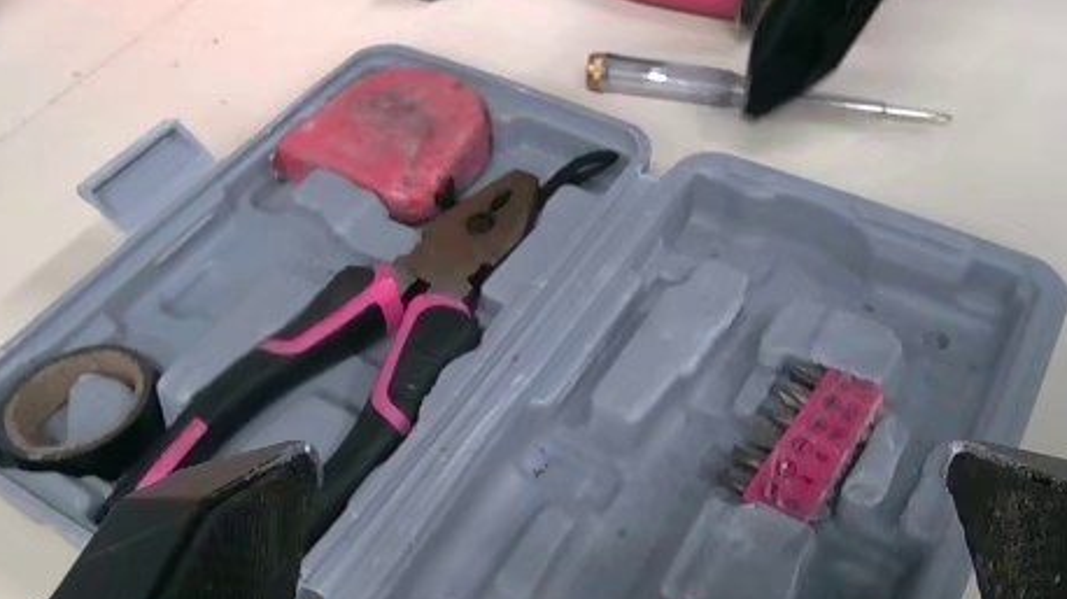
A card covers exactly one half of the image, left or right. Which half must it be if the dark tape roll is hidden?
left
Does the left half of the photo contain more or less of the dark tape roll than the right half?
more
